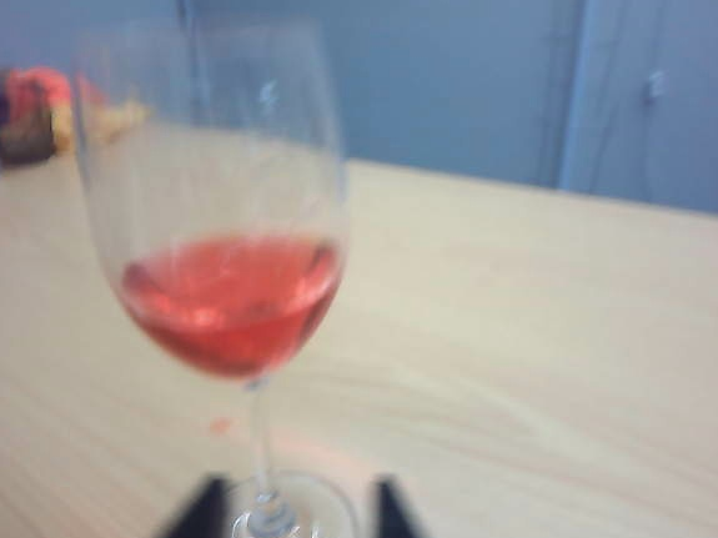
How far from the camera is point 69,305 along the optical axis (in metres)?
0.446

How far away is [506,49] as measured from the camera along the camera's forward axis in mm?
1791

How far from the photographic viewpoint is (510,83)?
5.983 feet

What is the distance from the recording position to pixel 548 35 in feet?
5.605

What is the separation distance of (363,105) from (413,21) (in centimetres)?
35.1

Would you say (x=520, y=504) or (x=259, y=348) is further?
(x=520, y=504)

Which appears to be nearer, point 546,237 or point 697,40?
point 546,237

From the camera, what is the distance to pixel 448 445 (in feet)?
0.993

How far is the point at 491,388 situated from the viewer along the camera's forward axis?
1.128 ft

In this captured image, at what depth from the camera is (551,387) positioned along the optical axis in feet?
1.129

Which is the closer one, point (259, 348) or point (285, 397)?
point (259, 348)

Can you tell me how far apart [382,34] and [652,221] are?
162.4 cm

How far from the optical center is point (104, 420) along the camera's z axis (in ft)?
1.067

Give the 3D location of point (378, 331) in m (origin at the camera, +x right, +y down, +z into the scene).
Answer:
(0.014, 0.044, 0.403)

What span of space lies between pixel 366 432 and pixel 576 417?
0.119m

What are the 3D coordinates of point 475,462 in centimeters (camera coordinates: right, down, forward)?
(6.0, 10.0, 29.2)

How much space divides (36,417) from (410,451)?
0.216 meters

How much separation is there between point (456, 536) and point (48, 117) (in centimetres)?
82.8

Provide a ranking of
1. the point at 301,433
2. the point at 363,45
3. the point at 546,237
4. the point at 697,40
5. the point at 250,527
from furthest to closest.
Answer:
the point at 363,45
the point at 697,40
the point at 546,237
the point at 301,433
the point at 250,527

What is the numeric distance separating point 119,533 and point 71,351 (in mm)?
169

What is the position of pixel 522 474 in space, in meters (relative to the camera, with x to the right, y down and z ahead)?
(0.082, 0.103, 0.285)

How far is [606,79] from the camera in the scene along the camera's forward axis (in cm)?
166.3

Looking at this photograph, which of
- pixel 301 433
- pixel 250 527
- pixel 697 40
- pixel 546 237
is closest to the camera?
pixel 250 527
